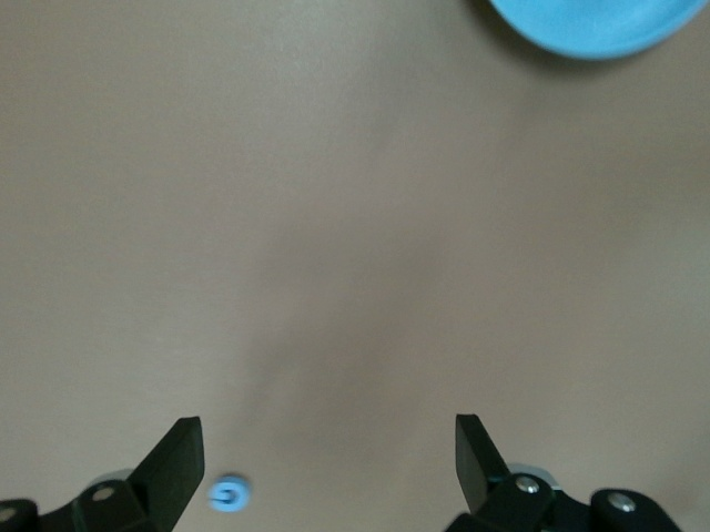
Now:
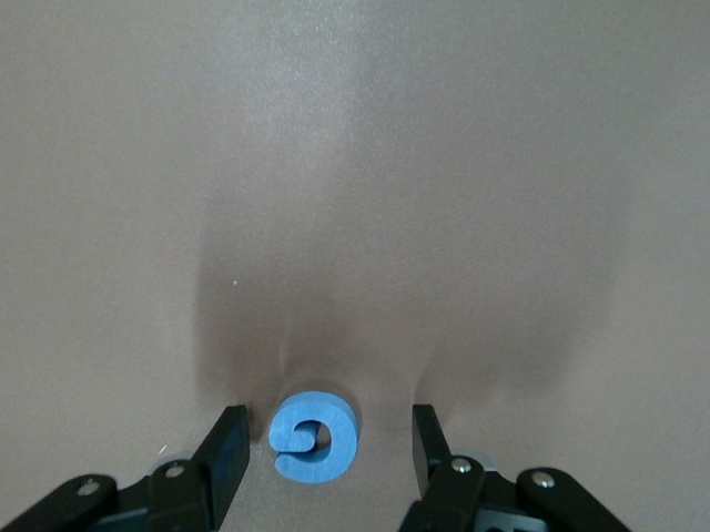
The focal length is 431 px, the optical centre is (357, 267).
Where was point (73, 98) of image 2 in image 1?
[157, 350]
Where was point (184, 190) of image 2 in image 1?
[197, 393]
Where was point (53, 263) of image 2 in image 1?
[133, 409]
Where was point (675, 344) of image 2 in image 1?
[382, 480]
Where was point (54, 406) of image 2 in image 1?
[120, 462]
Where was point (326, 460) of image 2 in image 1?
[234, 503]
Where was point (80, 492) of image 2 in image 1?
on the gripper
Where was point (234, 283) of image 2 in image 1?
[210, 430]
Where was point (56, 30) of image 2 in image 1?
[155, 325]
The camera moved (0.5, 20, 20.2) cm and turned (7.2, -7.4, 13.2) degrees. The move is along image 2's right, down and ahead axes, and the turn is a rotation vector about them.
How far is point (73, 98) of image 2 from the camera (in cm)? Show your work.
Match in image 1: (157, 350)
Lens distortion: small
Corrected for the turn = (157, 350) rotated by (-7.2, 7.4, -13.2) degrees = (244, 440)
Disparity in y = 440 - 98 = 342 px
Pixels from centre = 440 - 267 = 173 px
Depth = (focal length * move down - pixels from centre * move ahead) / disparity = (431 * 20 - 173 * 20.2) / 342 = (8620 - 3494.6) / 342 = 5125.4 / 342 = 15.0 cm
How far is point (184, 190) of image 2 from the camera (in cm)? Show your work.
Match in image 1: (197, 393)
Lens distortion: small
Corrected for the turn = (197, 393) rotated by (-7.2, 7.4, -13.2) degrees = (290, 476)
Disparity in y = 476 - 190 = 286 px
Pixels from centre = 476 - 267 = 209 px
Depth = (focal length * move down - pixels from centre * move ahead) / disparity = (431 * 20 - 209 * 20.2) / 286 = (8620 - 4221.8) / 286 = 4398.2 / 286 = 15.4 cm
